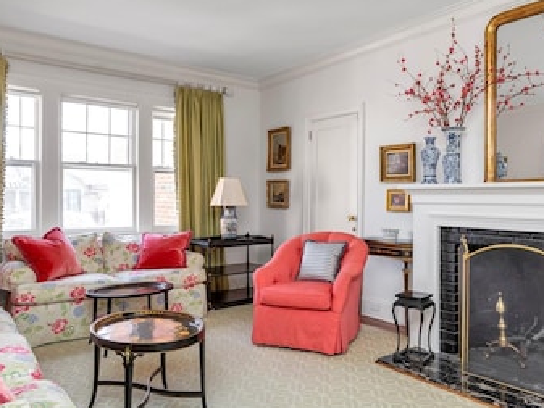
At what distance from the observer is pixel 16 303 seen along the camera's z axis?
394cm

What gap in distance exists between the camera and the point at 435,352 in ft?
11.4

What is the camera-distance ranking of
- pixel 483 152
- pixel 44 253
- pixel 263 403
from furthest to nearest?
1. pixel 44 253
2. pixel 483 152
3. pixel 263 403

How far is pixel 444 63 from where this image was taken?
372cm

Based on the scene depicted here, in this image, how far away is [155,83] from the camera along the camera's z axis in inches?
211

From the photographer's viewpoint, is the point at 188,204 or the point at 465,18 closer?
the point at 465,18

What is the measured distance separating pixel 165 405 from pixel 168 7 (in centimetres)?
286

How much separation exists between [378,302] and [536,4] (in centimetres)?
275

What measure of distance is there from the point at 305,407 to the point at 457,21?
3.01m

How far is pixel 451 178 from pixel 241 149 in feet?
9.97

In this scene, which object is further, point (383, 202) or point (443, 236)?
point (383, 202)

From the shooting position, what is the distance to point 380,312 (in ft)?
14.3

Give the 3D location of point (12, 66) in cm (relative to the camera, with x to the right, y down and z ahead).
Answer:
(-234, -125, 459)

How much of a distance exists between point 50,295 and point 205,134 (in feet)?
7.85

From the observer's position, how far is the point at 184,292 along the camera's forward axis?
15.3 feet

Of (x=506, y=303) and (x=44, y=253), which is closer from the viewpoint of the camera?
(x=506, y=303)

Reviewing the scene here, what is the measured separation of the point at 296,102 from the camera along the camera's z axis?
215 inches

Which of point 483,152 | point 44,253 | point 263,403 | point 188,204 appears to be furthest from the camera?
point 188,204

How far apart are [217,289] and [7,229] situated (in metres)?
2.10

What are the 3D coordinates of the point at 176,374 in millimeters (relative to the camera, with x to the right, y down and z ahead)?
(-617, 1134, 3240)

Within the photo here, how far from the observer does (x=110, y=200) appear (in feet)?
17.1

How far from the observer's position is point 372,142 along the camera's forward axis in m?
4.44

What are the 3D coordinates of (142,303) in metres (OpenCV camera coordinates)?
(-1.17, 0.92, 4.53)
